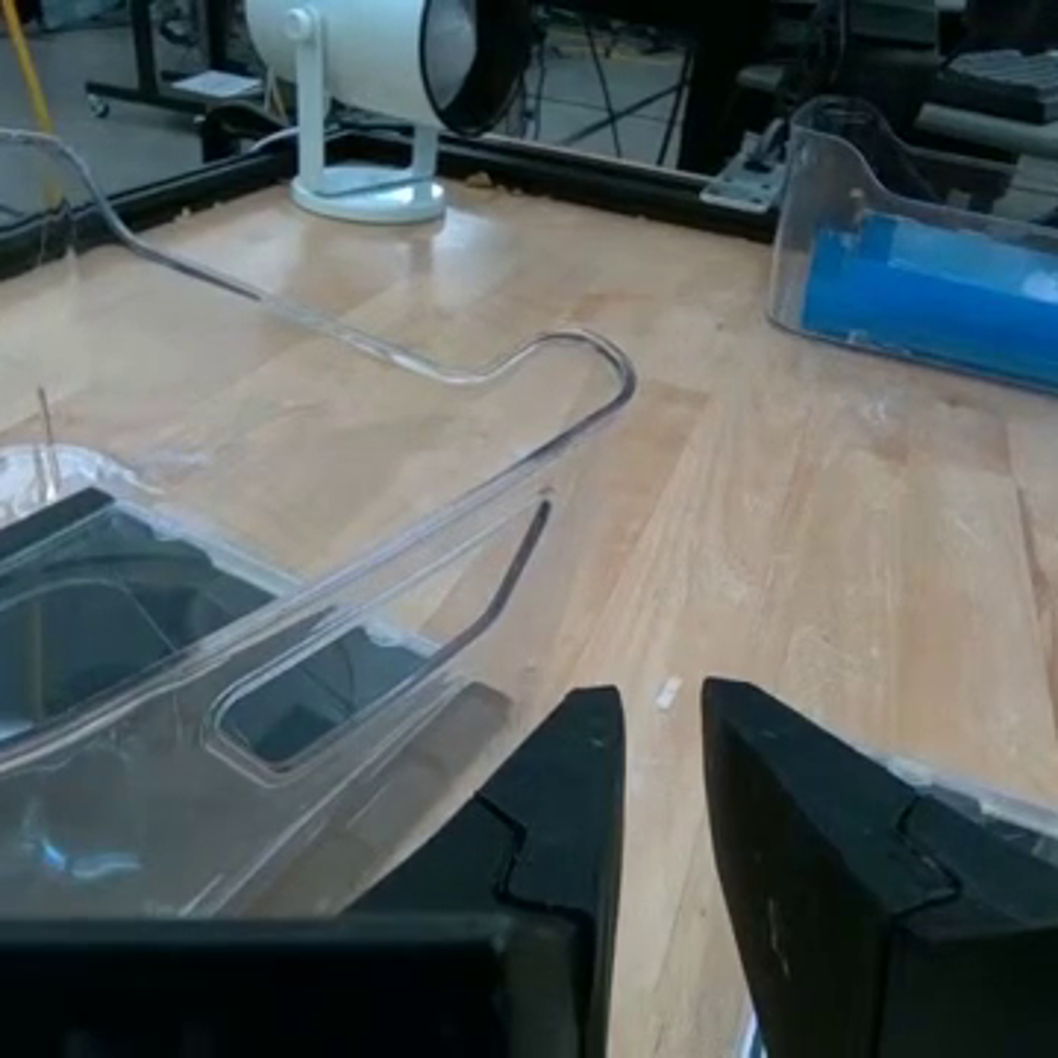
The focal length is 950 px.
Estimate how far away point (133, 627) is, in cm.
28.2
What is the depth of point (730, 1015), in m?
0.205
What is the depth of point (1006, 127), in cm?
89.9
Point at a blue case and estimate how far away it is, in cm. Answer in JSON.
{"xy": [1006, 310], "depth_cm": 51.6}
